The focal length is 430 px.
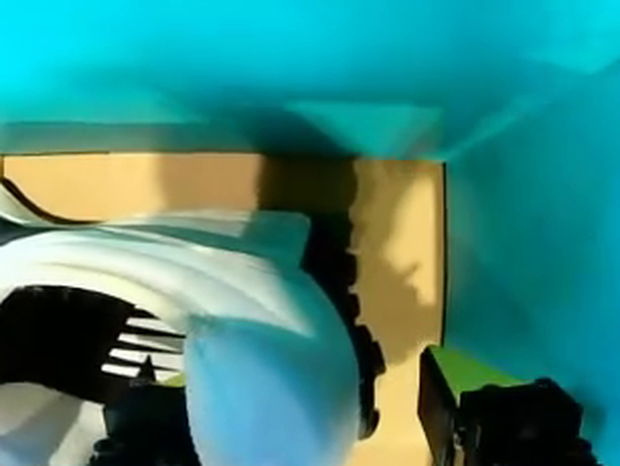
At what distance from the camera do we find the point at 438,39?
66 millimetres

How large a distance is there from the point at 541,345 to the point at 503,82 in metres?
0.07

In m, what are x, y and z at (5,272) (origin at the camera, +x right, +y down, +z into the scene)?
(-0.077, 0.012, 0.088)

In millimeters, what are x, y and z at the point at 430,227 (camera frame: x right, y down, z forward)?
(51, -2, 177)

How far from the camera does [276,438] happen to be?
66 millimetres

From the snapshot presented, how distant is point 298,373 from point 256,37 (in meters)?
0.06

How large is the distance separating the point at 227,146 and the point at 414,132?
0.234 feet

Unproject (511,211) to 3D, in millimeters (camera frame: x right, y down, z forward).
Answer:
(57, -5, 111)

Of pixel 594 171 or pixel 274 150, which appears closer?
pixel 594 171

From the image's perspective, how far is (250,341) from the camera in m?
0.08

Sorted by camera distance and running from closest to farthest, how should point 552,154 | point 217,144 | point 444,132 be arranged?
1. point 552,154
2. point 444,132
3. point 217,144

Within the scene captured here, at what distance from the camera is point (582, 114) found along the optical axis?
72 mm

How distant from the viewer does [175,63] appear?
0.262ft

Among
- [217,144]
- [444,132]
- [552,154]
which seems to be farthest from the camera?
[217,144]

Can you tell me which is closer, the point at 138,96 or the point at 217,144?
the point at 138,96

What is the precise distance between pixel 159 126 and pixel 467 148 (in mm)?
106

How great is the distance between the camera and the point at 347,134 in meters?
0.14

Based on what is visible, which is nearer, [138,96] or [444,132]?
[138,96]

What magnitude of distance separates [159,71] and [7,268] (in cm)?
6.2

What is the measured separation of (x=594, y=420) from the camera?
0.224 feet

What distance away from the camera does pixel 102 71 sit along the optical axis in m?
0.08

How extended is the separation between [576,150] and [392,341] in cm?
12.4

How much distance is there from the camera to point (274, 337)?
0.09 m
